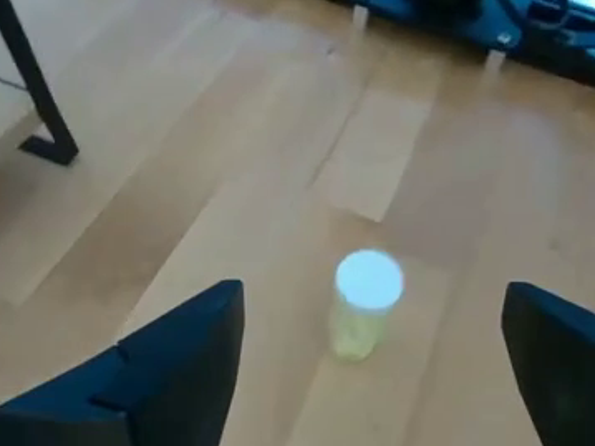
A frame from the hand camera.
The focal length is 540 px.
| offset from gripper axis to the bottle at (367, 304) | 1 centimeter to the right, 4 centimeters down. |
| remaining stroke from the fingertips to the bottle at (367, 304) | 9 centimeters. |
